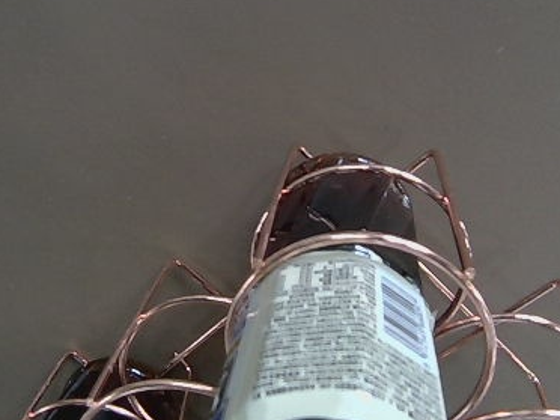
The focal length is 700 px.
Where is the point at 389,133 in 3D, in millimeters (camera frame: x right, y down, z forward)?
(51, -36, 327)

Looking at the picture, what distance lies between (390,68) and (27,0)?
163 mm

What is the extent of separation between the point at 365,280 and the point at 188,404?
0.720ft

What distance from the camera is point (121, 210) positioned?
0.345 meters

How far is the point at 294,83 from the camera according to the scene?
0.317m

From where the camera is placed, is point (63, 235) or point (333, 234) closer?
point (333, 234)

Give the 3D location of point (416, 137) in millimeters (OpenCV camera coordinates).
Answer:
(63, -34, 327)

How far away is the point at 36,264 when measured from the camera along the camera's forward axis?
359mm

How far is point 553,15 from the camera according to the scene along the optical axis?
30.3 cm

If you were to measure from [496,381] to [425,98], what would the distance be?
16.8cm

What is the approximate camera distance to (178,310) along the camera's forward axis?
36.9 cm

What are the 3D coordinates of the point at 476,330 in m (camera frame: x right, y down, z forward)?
(0.101, 0.062, 0.363)

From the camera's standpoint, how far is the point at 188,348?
37.6 centimetres

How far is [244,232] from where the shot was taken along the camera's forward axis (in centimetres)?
34.9

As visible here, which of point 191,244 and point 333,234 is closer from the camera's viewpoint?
point 333,234

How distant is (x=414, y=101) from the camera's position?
1.049 feet

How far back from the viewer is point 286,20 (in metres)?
0.305

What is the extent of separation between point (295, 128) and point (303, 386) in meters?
0.176

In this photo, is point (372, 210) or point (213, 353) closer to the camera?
point (372, 210)

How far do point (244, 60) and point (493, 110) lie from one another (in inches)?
4.55

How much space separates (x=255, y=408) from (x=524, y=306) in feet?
0.771

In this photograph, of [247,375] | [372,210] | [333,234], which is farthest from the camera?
[372,210]

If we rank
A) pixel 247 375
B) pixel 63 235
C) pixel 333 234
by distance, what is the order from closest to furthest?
1. pixel 247 375
2. pixel 333 234
3. pixel 63 235
